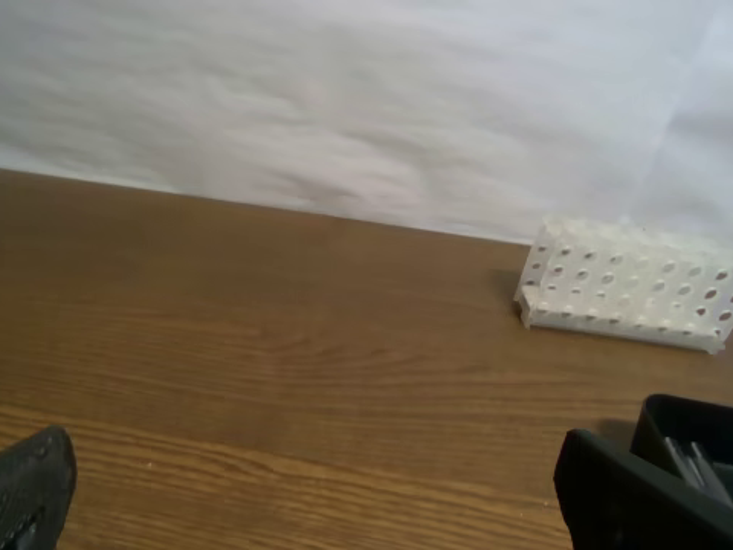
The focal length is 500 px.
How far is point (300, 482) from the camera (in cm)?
29.2
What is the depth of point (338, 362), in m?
0.39
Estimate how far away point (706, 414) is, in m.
0.32
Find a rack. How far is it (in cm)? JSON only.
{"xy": [640, 286], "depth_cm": 43.2}
